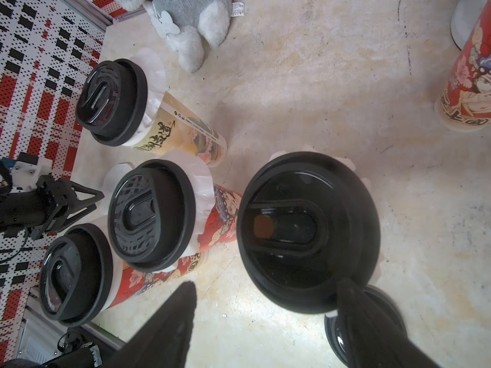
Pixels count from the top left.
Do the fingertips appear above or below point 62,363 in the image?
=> above
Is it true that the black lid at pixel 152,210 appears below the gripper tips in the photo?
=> no
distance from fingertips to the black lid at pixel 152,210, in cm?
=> 11.9
